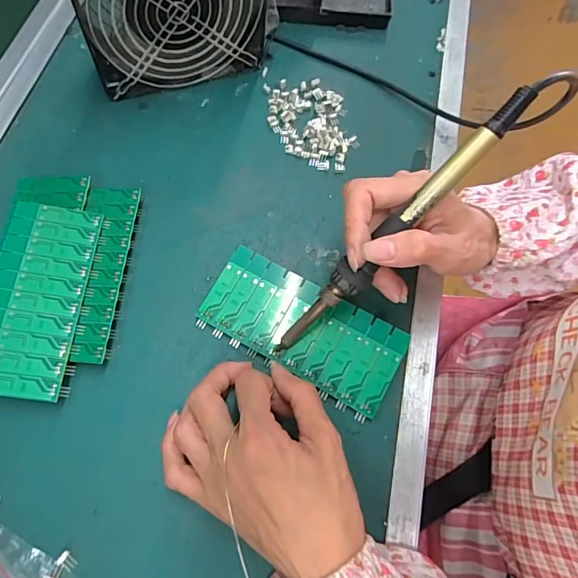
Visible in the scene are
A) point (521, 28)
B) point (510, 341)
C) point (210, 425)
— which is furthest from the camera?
point (521, 28)

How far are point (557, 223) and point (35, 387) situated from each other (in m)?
0.36

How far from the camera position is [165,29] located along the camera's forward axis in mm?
324

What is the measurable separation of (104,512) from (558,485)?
0.852 feet

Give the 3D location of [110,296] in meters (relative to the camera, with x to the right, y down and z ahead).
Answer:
(-0.129, 0.005, 0.290)

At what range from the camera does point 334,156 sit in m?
0.37

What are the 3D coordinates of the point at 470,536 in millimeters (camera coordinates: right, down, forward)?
(141, 198, 368)

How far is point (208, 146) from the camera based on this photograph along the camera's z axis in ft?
1.18

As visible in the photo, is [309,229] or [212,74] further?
[212,74]

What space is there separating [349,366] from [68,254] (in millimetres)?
216

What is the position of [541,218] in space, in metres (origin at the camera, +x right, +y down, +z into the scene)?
(0.166, -0.049, 0.309)

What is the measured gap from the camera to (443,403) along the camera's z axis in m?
0.42

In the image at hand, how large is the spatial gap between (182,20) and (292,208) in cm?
17.2

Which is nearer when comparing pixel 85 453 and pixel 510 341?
pixel 85 453

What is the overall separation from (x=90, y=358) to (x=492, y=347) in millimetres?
347

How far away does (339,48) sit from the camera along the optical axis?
0.42m

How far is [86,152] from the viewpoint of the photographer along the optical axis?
1.126ft

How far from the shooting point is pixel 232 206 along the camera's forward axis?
34.5 centimetres

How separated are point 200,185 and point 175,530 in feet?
0.83

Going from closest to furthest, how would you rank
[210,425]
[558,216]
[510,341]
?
1. [210,425]
2. [558,216]
3. [510,341]

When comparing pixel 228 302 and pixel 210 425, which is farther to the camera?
pixel 228 302

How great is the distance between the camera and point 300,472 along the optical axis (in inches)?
8.78

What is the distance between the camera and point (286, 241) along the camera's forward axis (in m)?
0.34
